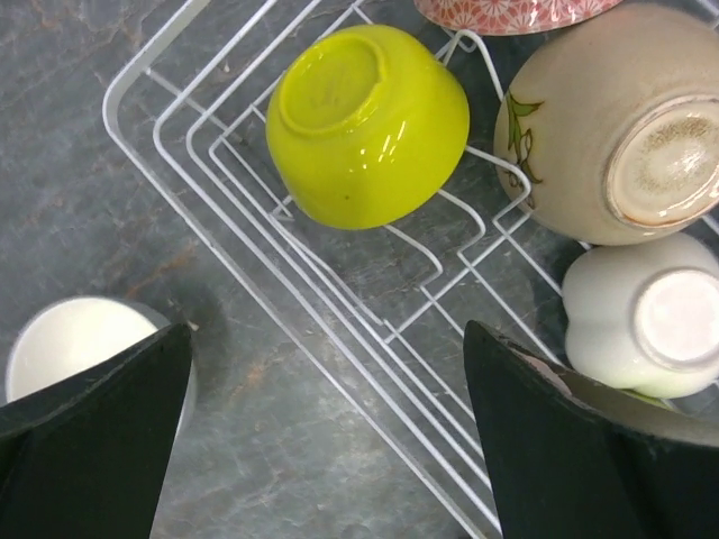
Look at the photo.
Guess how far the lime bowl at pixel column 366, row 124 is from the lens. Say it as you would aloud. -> Twenty-two centimetres.
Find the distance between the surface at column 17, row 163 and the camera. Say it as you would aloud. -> Thirty-six centimetres.
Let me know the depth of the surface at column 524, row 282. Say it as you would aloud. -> Thirty-two centimetres.
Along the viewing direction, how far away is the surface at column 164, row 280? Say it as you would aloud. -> Thirty-five centimetres.
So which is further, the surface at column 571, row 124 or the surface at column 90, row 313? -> The surface at column 90, row 313.
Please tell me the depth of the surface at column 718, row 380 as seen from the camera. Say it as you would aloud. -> Thirty-one centimetres.
